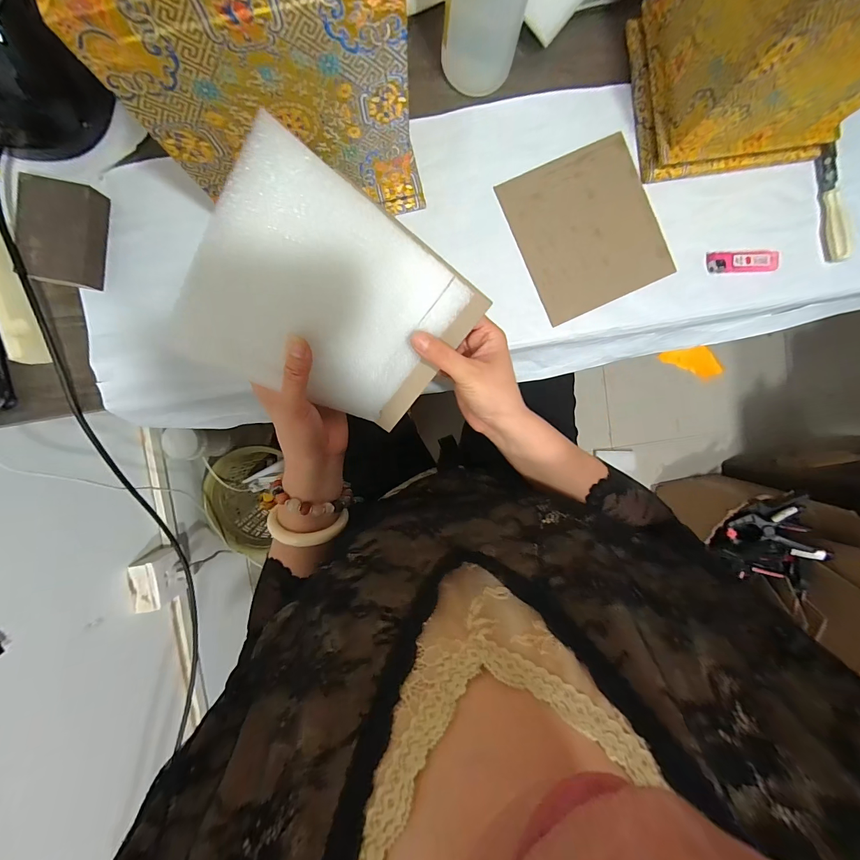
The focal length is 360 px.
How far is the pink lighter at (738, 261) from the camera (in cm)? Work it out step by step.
Edge pixels: (705, 263), (779, 260)
Real size ≈ 8.5 cm
Size in the image = √((779 - 705)² + (263 - 260)²) = 74 px
Depth = focal length · real size / size in the image = 360 · 8.5 / 74 = 41.4 cm
